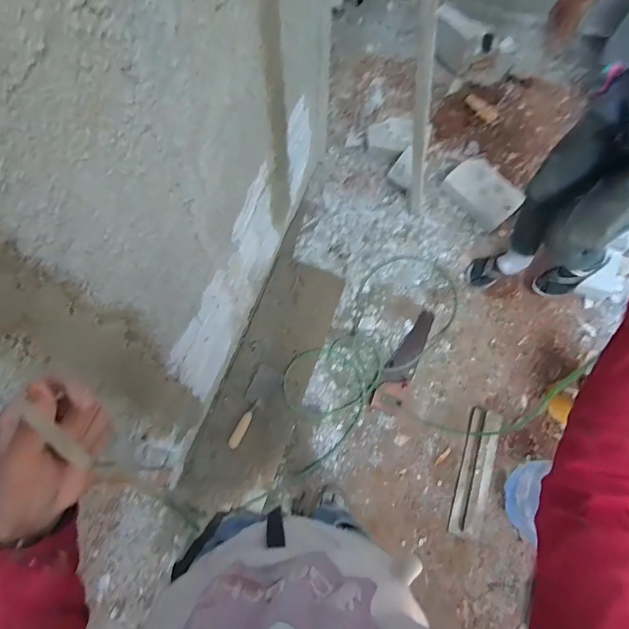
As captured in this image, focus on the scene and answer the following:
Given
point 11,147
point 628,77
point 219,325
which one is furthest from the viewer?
point 219,325

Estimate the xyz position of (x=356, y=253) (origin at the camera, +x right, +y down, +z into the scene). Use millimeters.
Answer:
(174, -256, 1745)

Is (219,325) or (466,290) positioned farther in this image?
(466,290)

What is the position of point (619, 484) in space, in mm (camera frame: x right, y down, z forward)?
(242, 135, 333)

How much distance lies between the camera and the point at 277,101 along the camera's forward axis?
46.01 inches

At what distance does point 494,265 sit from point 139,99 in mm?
1467

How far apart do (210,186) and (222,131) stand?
11.8 cm

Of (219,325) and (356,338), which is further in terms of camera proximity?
(356,338)

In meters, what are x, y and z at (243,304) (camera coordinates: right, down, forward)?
(-0.253, -0.034, 1.485)

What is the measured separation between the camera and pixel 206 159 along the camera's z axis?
87.5cm

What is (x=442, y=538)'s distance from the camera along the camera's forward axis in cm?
135.9

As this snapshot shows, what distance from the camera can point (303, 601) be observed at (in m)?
0.35

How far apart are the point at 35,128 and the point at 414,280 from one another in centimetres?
144.7

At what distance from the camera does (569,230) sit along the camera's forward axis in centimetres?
116.9

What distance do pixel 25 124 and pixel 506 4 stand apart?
257.9cm

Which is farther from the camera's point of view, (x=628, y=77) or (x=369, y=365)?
(x=369, y=365)

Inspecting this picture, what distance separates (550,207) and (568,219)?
0.08 metres

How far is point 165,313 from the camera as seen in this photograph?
0.93 m

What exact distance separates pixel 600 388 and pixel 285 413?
1.18m

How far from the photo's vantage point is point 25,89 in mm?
449

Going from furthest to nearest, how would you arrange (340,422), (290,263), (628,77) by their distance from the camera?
1. (290,263)
2. (340,422)
3. (628,77)

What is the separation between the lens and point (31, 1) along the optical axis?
421 millimetres

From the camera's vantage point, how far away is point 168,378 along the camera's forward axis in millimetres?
1053
